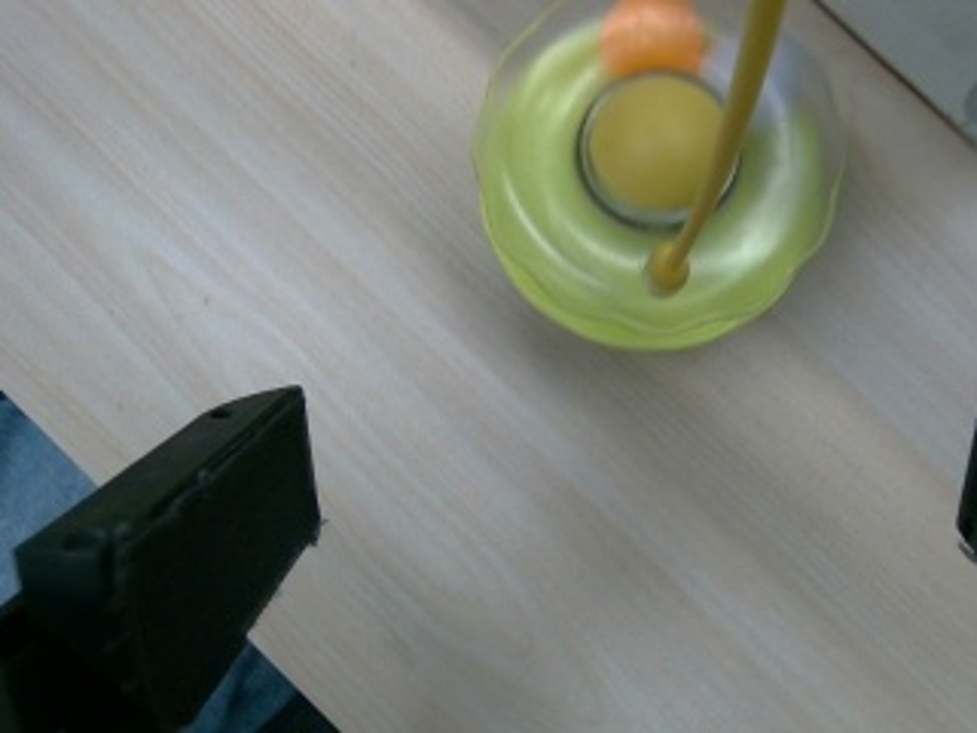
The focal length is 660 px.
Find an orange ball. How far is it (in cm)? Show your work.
Position in the image: (654, 35)
Endpoints: (602, 39), (706, 39)
Size in pixels = 706 - 602 = 104 px
Real size ≈ 2.4 cm
Distance from the camera = focal length · real size / size in pixels = 660 · 2.4 / 104 = 15.2 cm
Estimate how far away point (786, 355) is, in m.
0.202
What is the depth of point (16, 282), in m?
0.217
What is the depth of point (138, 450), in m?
0.214
